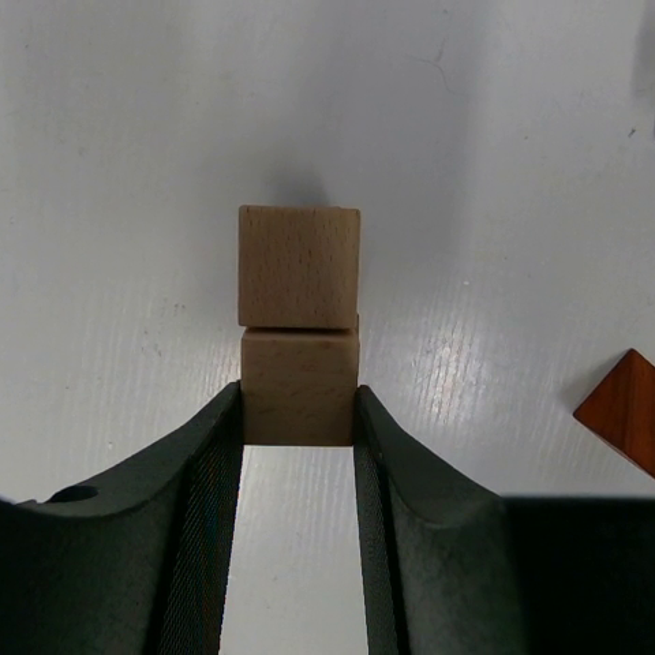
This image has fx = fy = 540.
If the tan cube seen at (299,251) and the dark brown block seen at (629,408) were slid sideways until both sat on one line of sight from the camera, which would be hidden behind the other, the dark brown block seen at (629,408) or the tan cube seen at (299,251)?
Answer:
the dark brown block
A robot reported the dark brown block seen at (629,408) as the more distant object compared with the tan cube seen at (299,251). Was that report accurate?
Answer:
yes
